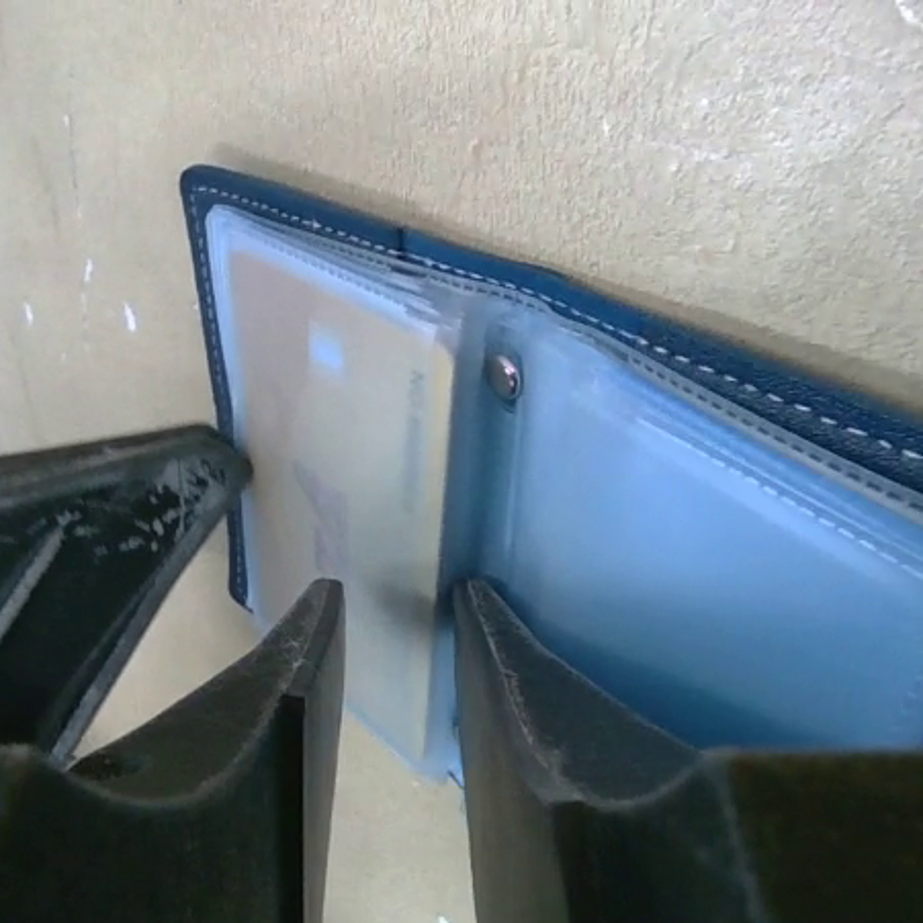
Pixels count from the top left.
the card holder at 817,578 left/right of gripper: right
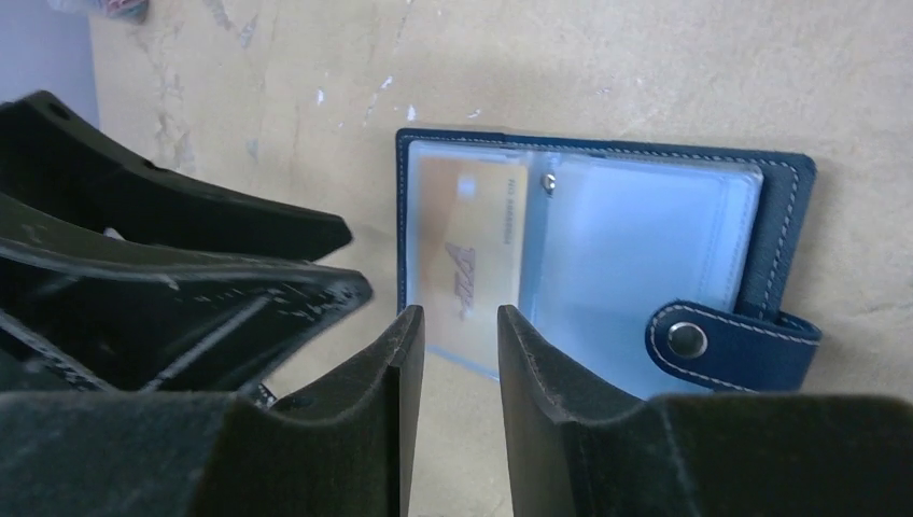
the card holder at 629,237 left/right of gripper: right
